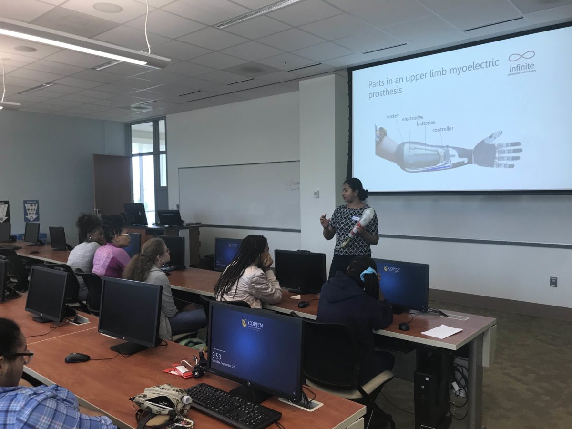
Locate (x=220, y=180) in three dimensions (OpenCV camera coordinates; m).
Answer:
(-1.29, -0.68, 8.60)

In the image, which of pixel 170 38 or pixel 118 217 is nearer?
pixel 170 38

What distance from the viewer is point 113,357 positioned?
92.7 inches

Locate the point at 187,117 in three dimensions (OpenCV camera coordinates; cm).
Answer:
(-208, -204, 910)

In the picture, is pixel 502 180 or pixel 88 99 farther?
pixel 88 99

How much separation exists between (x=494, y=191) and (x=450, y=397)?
9.04ft

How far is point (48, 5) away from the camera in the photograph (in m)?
3.91

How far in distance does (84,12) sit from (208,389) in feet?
12.3

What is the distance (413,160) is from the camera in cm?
553

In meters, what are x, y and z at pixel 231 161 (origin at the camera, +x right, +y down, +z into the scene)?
(-1.04, -1.02, 8.35)

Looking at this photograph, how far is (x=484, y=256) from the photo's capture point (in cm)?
538

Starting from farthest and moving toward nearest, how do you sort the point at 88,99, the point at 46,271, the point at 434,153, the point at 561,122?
1. the point at 88,99
2. the point at 434,153
3. the point at 561,122
4. the point at 46,271

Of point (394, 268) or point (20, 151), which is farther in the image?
point (20, 151)

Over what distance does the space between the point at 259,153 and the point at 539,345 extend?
208 inches

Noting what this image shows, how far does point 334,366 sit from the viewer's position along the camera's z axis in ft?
7.75

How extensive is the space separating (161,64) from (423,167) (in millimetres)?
3390

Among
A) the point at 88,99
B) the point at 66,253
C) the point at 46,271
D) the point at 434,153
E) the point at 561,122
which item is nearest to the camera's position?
the point at 46,271

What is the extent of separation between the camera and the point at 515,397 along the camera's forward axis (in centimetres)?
321

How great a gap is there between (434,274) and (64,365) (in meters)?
4.74

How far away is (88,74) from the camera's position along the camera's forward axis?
6.14 meters

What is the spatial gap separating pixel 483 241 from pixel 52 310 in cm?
472

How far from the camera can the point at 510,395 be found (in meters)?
3.24

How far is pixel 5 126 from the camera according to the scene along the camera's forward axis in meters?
8.77
